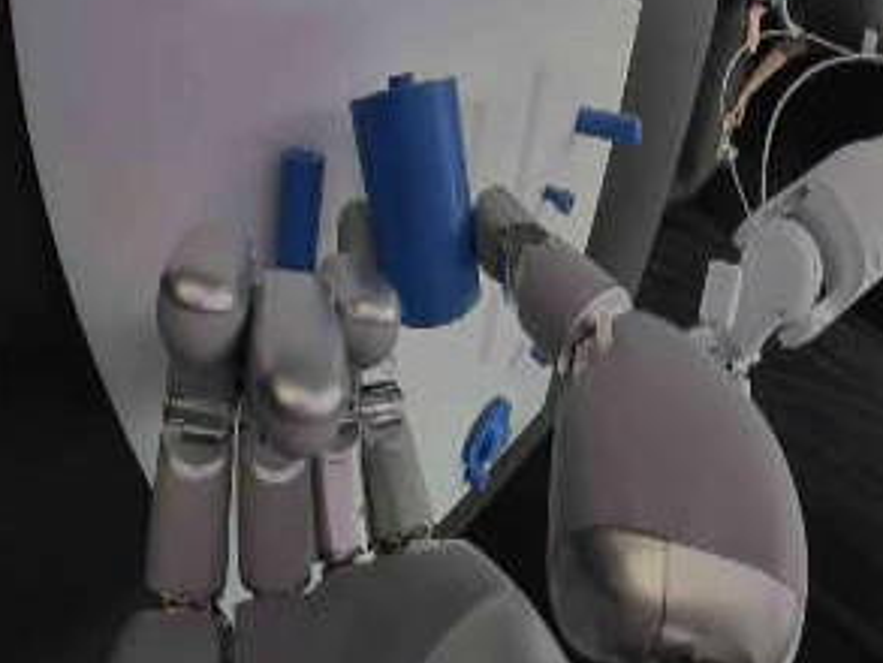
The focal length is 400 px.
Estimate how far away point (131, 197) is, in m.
0.096
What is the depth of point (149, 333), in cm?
11.5
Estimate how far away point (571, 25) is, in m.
0.214
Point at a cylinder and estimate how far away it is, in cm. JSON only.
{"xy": [411, 134], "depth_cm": 10.4}
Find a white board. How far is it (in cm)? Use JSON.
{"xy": [185, 10], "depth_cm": 8.7}
